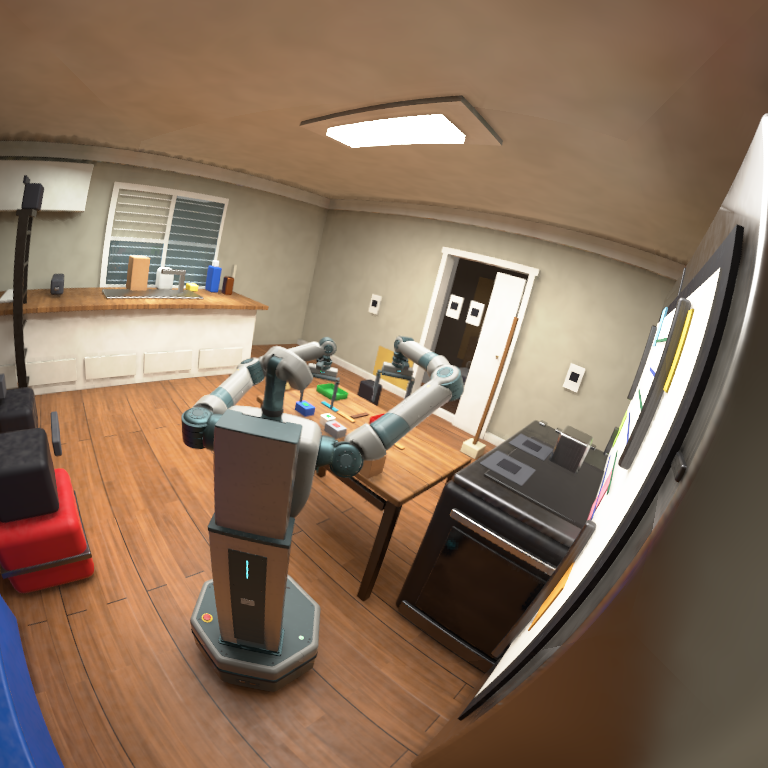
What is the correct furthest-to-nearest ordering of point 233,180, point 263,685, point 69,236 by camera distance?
point 233,180, point 69,236, point 263,685

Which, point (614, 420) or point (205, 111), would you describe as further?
point (614, 420)

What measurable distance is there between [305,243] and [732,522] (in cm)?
626.0

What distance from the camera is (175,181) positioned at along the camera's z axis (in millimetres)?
3661

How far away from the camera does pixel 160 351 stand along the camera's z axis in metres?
3.476

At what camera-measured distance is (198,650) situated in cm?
116.4

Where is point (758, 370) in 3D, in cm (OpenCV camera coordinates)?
(52.3, -1.9, 30.5)

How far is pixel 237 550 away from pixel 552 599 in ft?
3.055

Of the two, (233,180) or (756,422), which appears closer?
(756,422)

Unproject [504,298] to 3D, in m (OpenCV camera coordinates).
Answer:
(1.390, -0.986, 3.908)

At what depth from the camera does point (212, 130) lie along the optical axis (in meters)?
2.458

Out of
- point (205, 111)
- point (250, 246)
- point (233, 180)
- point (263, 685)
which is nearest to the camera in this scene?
point (263, 685)

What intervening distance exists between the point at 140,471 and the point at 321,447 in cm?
201.7

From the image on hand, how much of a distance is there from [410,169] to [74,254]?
159.96 inches

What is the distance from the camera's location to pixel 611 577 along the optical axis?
0.513m

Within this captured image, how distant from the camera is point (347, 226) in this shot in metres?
5.487

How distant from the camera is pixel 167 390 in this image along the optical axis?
3.443 metres

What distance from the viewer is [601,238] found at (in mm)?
3125

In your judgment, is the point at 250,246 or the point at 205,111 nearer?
the point at 205,111

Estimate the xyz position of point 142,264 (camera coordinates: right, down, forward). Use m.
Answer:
(-2.811, -1.391, 3.367)

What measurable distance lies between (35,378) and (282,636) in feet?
11.305

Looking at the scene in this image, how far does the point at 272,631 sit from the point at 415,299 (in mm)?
4383

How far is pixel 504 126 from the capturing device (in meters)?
1.612
